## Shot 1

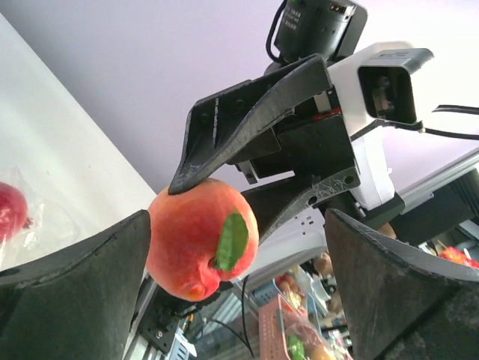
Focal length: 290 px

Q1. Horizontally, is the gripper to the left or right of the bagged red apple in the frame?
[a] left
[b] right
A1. [b] right

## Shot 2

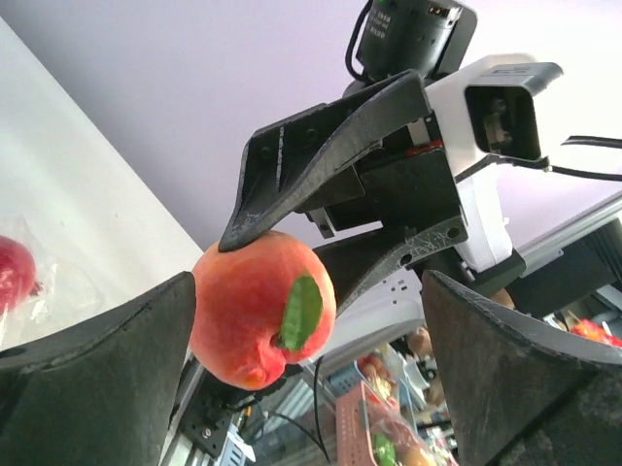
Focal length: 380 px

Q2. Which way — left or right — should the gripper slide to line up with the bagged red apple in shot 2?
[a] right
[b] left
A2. [b] left

